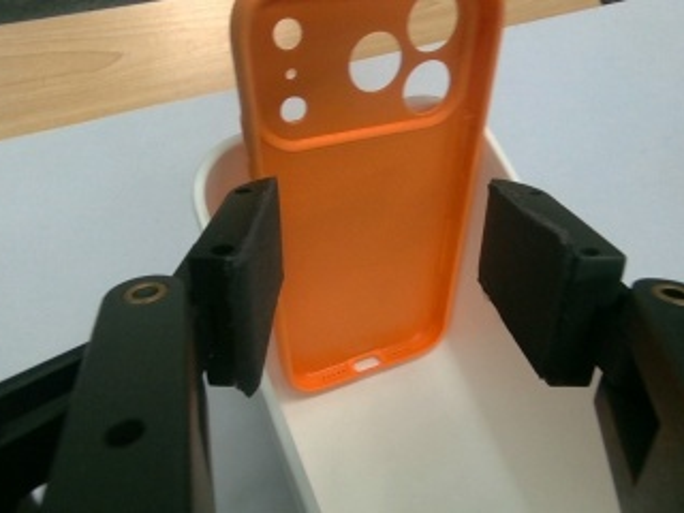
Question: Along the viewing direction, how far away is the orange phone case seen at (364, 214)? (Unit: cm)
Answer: 15.8 cm

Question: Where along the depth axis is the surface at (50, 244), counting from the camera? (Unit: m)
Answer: 0.206 m

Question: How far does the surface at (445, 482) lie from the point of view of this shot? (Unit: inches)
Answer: 7.6 in

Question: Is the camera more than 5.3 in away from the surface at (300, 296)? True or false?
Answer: true

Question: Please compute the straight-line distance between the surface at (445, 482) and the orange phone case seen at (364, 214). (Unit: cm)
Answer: 12.0 cm

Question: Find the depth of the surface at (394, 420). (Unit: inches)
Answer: 7.9 in

